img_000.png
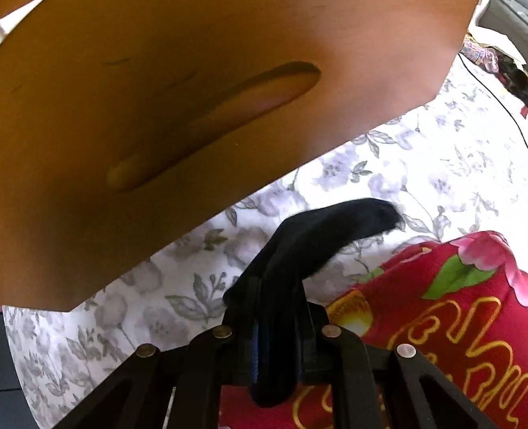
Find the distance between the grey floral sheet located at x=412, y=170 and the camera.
27 cm
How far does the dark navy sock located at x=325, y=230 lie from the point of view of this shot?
11 cm
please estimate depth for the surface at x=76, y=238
10 cm
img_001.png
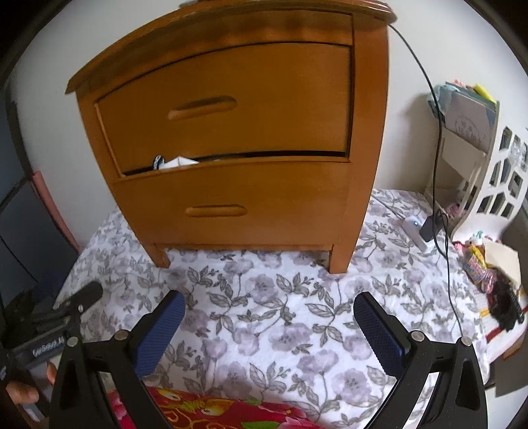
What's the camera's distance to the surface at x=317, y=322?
35 cm
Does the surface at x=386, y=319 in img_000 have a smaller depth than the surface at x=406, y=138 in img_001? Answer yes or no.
yes
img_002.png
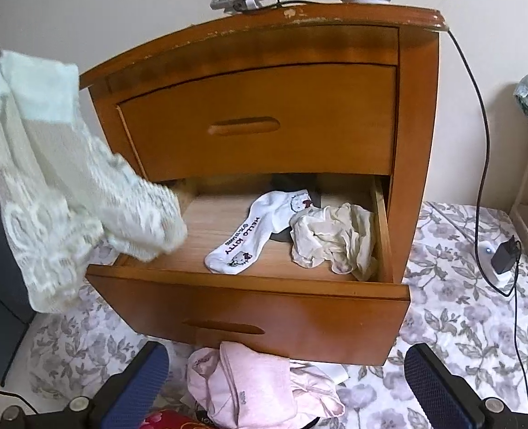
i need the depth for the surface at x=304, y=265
38 cm
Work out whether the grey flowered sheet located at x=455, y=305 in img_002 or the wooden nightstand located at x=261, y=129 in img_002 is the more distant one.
the grey flowered sheet
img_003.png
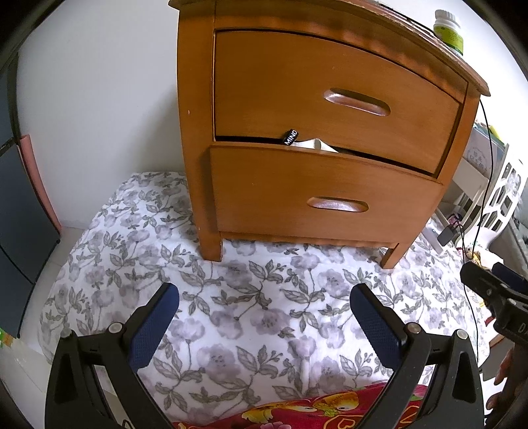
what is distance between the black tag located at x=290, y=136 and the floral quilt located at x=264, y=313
30 cm
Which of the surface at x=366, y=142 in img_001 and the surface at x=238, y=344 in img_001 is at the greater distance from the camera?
the surface at x=238, y=344 in img_001
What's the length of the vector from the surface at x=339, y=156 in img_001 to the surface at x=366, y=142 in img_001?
5 cm
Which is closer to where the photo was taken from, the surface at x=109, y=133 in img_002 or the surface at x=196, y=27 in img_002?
the surface at x=196, y=27 in img_002
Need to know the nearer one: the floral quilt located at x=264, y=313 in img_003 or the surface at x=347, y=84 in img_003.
the surface at x=347, y=84 in img_003
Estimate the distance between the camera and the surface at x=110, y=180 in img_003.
73 cm
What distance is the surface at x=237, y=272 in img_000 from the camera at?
26 cm
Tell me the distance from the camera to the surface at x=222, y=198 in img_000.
14 cm
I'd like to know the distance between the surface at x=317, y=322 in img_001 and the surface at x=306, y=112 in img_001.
35 cm
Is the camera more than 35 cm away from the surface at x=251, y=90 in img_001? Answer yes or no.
no
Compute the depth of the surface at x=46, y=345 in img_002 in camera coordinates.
53 cm
